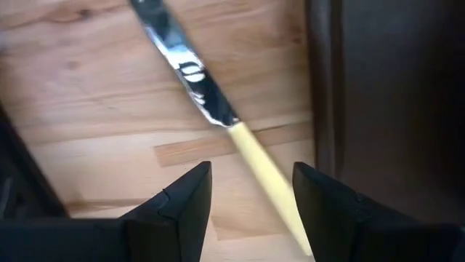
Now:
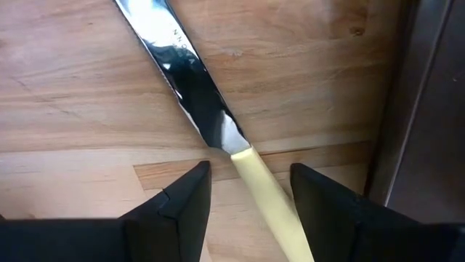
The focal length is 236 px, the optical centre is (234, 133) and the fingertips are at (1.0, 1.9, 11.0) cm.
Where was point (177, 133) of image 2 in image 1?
[187, 118]
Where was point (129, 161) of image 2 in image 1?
[151, 143]
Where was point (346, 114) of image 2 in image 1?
[300, 98]
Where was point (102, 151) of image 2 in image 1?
[132, 136]
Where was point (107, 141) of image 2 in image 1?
[137, 128]
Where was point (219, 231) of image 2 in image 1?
[222, 203]
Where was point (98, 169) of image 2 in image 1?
[128, 151]
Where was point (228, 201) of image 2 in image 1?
[228, 174]
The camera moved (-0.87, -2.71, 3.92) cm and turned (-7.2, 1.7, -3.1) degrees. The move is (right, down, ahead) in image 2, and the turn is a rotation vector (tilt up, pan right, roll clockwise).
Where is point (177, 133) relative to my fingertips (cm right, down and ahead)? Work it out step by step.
Same point in image 1: (187, 118)
Lens distortion: small
Without the rotation = (187, 118) rotated by (7.2, -1.7, 3.1) degrees = (181, 85)
Shift in y = 85 - 133 = -48 px
Pixels from centre = 85 - 133 = -48 px
Depth = (focal length · move down - pixels from centre · move ahead) / shift = (236 · (-2.71) - (-48) · 3.92) / (-48) = (-639.56 - (-188.16)) / (-48) = -451.4 / (-48) = 9.4 cm
Right of the camera = (x - centre x) · depth / focal length = (177 - 234) · 9.4 / 236 = -2.3 cm
Down from the camera = (y - centre y) · depth / focal length = (133 - 133) · 9.4 / 236 = 0.0 cm
Offset = (right, down, depth) - fingertips = (-2.3, 0.0, 9.4) - (1.0, 1.9, 11.0) = (-3.3, -1.9, -1.6) cm
Is that point where the fingertips would close? no
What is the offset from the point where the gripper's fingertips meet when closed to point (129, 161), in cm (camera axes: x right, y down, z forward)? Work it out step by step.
Same point in image 1: (151, 143)
Lens distortion: small
Without the rotation = (151, 143) rotated by (7.2, -1.7, 3.1) degrees = (143, 108)
Shift in y = 108 - 161 = -53 px
Pixels from centre = 108 - 133 = -25 px
Depth = (focal length · move down - pixels from centre · move ahead) / shift = (236 · (-2.71) - (-25) · 3.92) / (-53) = (-639.56 - (-98)) / (-53) = -541.56 / (-53) = 10.2 cm
Right of the camera = (x - centre x) · depth / focal length = (129 - 234) · 10.2 / 236 = -4.5 cm
Down from the camera = (y - centre y) · depth / focal length = (161 - 133) · 10.2 / 236 = 1.2 cm
Offset = (right, down, depth) - fingertips = (-4.5, 1.2, 10.2) - (1.0, 1.9, 11.0) = (-5.5, -0.7, -0.8) cm
Is that point where the fingertips would close? no
